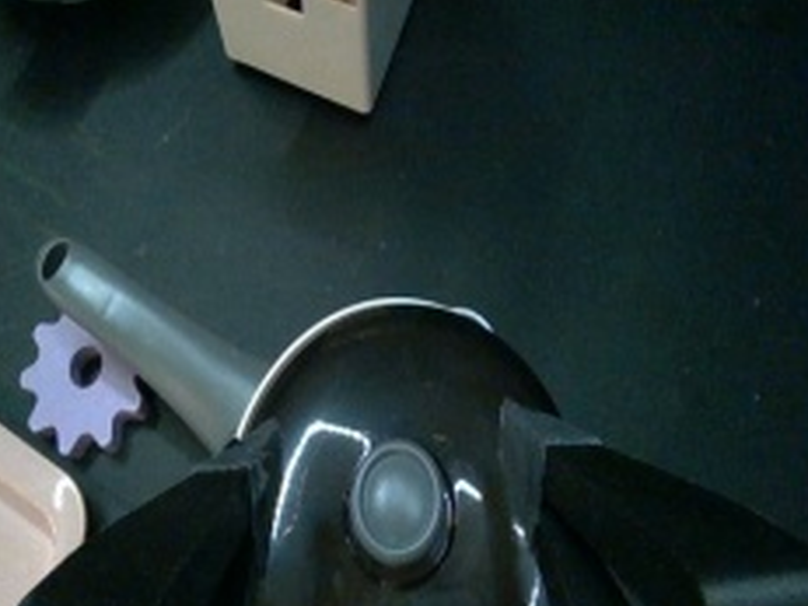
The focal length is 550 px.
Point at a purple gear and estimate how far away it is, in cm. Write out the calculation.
Position in the image: (85, 394)
Edge pixels: (36, 359), (121, 432)
Span in the image = √((121 − 36)² + (432 − 359)²) = 112 px
Physical span ≈ 4.1 cm
Depth = focal length × physical span ÷ span in the image = 550 × 4.1 ÷ 112 = 20.1 cm
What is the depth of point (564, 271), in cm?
21.9
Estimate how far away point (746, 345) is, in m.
0.21
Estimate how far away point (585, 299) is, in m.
0.22
